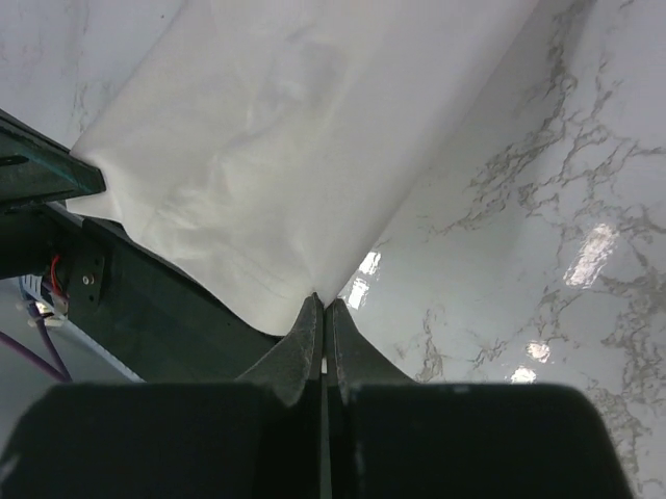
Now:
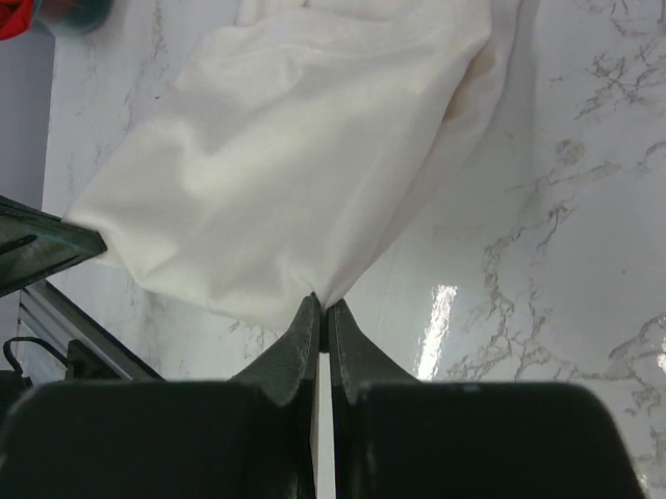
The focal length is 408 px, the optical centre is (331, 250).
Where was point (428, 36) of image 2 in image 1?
out of view
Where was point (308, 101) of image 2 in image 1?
out of view
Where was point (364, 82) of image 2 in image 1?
out of view
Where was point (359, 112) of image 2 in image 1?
out of view
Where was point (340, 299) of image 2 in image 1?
on the gripper
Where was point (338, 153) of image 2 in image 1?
out of view
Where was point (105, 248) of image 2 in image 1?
moved
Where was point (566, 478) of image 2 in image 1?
on the gripper
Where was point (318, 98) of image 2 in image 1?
out of view
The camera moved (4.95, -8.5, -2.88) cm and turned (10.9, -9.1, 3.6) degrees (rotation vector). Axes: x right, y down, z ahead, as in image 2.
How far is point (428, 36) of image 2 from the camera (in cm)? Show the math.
In image 1: out of view, so can't triangulate
Estimated depth ≈ 21.7 cm
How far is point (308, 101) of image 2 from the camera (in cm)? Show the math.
In image 1: out of view, so can't triangulate
Estimated depth ≈ 22.7 cm
